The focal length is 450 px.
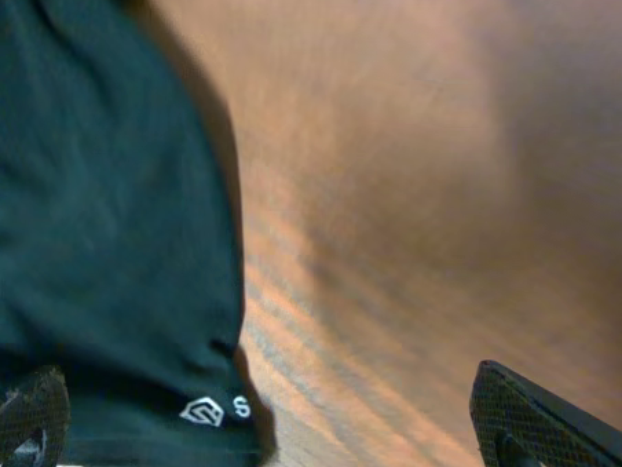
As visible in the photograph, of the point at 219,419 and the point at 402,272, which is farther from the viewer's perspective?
the point at 402,272

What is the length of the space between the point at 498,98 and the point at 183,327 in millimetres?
195

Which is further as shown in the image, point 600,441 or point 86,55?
point 86,55

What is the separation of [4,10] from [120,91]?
0.096 m

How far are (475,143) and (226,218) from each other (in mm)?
130

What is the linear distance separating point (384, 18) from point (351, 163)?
0.083 m

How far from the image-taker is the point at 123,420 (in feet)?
0.638

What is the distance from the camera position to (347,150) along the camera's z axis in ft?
0.758

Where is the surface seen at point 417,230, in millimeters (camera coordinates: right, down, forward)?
(51, -1, 224)

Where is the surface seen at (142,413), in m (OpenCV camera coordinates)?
(-0.077, 0.082, 0.196)

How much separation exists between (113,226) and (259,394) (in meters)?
0.109

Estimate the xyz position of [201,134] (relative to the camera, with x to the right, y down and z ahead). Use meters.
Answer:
(-0.055, -0.049, 0.217)

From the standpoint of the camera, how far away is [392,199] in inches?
8.94

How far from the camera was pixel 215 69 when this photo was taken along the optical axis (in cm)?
23.7

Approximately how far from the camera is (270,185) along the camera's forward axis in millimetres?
227

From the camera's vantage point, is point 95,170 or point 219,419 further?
point 95,170

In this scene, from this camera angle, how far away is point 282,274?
219mm

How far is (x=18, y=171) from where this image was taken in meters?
0.221

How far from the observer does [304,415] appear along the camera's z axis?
20.8cm

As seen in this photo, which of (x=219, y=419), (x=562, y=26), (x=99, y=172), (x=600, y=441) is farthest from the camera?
(x=562, y=26)

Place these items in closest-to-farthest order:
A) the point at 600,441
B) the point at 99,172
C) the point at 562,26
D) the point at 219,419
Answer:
1. the point at 600,441
2. the point at 219,419
3. the point at 99,172
4. the point at 562,26

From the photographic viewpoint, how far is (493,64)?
0.241 m

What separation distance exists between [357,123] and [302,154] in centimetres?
3.3
